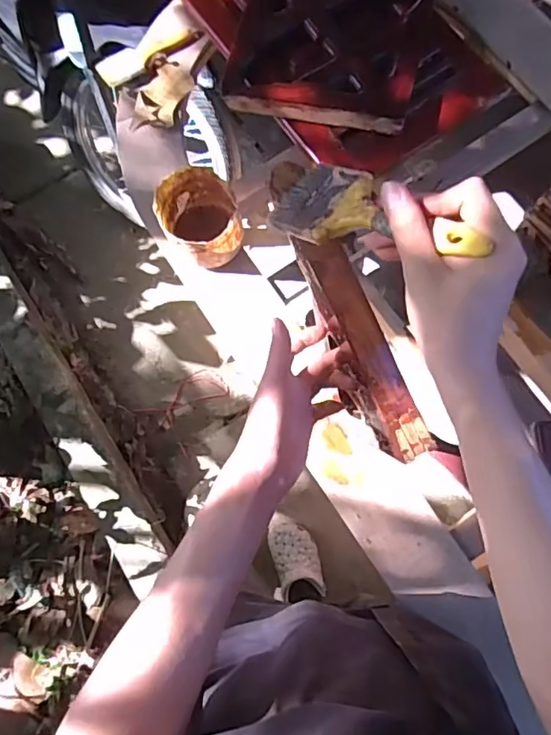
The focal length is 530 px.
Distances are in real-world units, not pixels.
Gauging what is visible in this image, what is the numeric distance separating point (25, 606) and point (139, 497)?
40.4cm

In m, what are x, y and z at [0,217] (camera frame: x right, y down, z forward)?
(-0.886, -0.482, 1.722)

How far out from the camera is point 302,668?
0.48 meters

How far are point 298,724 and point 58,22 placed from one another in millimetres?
1367

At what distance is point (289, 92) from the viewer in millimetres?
861

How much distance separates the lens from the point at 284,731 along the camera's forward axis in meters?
0.37

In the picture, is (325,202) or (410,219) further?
(325,202)

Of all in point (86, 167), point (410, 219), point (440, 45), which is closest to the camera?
point (410, 219)

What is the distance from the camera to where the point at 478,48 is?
944 mm

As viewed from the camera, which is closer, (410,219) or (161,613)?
(410,219)

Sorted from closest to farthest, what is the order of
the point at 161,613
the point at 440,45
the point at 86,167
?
the point at 161,613 < the point at 440,45 < the point at 86,167

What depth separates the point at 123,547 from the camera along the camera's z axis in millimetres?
1375

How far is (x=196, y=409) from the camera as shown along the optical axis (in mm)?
1587

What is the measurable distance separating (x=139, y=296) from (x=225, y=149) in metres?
0.55

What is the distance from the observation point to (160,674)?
15.26 inches

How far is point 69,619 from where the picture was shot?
4.492 ft

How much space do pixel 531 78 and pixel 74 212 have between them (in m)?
1.34

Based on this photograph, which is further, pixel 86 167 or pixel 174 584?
pixel 86 167

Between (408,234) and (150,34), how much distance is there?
85.1 centimetres

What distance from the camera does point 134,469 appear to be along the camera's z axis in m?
1.55

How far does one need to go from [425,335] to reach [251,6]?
0.81 metres

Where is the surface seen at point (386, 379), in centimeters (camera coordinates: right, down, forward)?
(10.3, 1.1, 49.7)

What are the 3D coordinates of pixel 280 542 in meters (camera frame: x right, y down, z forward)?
(0.013, 0.469, 1.431)
